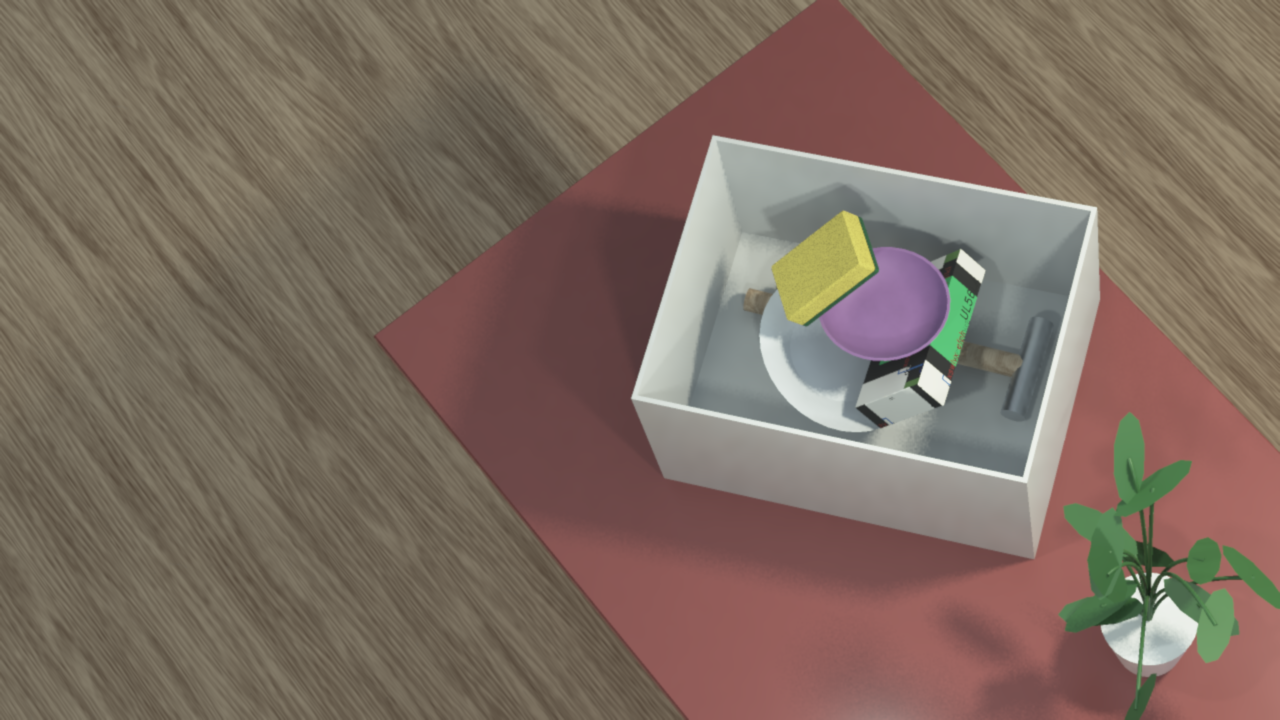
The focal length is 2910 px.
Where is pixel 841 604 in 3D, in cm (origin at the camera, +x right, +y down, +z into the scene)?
(20.8, 25.2, 300.3)

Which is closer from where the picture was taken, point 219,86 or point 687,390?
point 687,390

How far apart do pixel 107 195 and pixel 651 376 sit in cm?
150.9

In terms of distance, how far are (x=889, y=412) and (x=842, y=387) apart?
3.00 inches

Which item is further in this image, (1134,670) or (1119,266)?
(1119,266)

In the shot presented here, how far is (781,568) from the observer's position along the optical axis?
302.9 cm

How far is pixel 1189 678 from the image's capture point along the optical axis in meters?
2.915

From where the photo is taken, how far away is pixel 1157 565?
9.273 ft

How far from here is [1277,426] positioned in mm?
3783

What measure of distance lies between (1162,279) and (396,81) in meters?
1.132

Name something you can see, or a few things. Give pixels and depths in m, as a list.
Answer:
- sponge [825, 268]: 2.941 m

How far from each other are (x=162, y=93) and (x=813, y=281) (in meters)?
1.599

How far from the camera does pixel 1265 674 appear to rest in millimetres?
2905

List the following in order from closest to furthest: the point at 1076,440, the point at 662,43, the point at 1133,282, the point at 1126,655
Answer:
the point at 1126,655, the point at 1076,440, the point at 1133,282, the point at 662,43

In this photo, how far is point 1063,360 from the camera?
2.880 m

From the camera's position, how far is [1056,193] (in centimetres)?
396.4

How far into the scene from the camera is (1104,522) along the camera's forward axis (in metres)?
2.638

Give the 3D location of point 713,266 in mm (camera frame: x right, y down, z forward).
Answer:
(78, -99, 3091)
